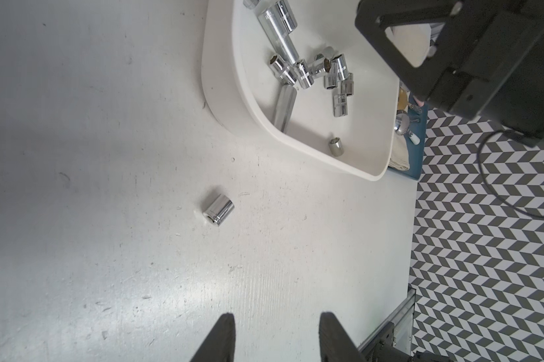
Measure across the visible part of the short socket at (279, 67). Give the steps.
Real size ≈ 3.8 cm
Endpoints: (270, 59), (295, 82)
Size in the image = √((295 − 270)² + (82 − 59)²) = 34 px
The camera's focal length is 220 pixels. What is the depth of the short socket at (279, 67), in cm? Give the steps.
Distance from the camera = focal length × real size / size in the image = 220 × 3.8 / 34 = 24.6 cm
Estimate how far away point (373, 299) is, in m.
0.46
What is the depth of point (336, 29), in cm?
26.2
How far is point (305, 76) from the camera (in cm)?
25.6
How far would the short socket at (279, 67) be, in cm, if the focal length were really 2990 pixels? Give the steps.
Distance from the camera = focal length × real size / size in the image = 2990 × 3.8 / 34 = 334.2 cm
